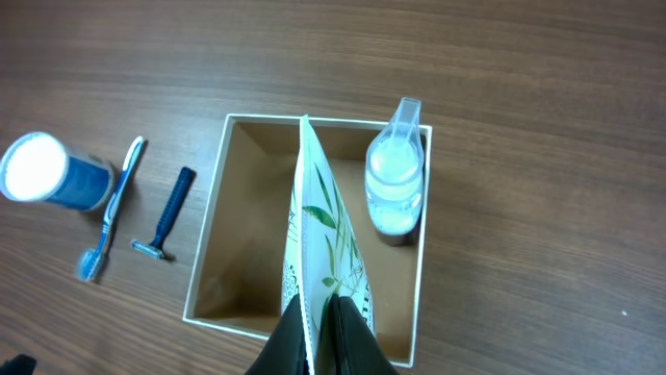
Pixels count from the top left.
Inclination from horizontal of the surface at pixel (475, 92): 0°
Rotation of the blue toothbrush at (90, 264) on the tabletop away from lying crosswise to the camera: 71°
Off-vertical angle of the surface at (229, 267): 2°
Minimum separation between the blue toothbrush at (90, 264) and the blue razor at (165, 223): 4cm
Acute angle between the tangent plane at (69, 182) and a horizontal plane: 88°
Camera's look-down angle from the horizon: 73°
